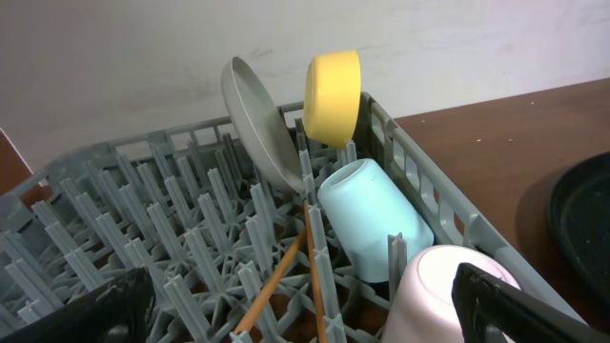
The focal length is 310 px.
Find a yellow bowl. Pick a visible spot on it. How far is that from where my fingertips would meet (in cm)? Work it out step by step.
Where the fingertips would meet: at (302, 281), depth ~ 9.5 cm
Yellow bowl: at (334, 85), depth ~ 32.9 cm
Ahead = object depth - fingertip depth = 32.9 - 9.5 = 23.4 cm
Right of the fingertips ~ 3.1 cm
Down from the fingertips ~ -12.6 cm
Distance = sqrt(ahead**2 + right**2 + down**2) = sqrt(23.4**2 + 3.1**2 + (-12.6)**2) = 26.8 cm
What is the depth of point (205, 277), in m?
0.28
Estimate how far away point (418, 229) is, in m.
0.24
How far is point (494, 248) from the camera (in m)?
0.19
